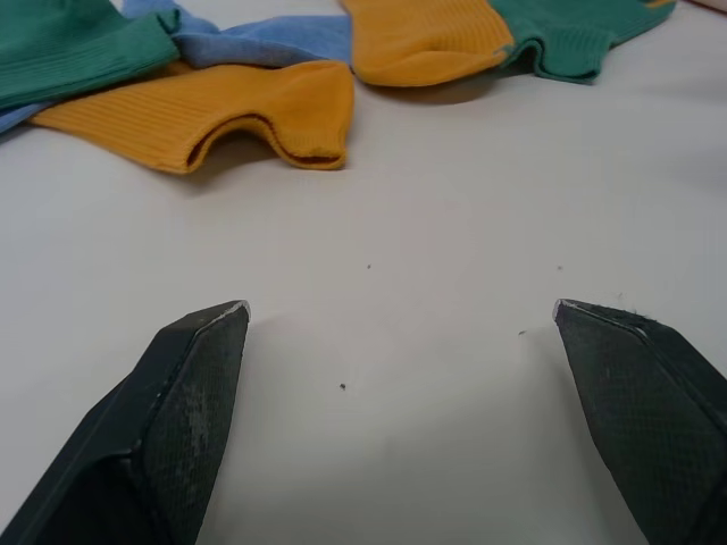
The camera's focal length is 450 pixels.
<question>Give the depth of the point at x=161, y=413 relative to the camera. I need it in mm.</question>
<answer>roughly 60 mm</answer>
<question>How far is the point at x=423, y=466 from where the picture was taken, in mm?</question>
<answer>roughly 89 mm</answer>
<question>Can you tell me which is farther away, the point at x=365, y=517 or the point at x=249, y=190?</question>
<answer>the point at x=249, y=190</answer>
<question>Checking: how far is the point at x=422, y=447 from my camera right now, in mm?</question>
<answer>roughly 92 mm</answer>
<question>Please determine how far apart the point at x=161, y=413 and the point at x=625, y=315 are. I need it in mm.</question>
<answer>roughly 78 mm</answer>
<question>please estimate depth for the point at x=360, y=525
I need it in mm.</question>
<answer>roughly 82 mm</answer>
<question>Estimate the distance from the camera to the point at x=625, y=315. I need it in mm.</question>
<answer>roughly 81 mm</answer>
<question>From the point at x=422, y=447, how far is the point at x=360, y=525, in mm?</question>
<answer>roughly 19 mm</answer>
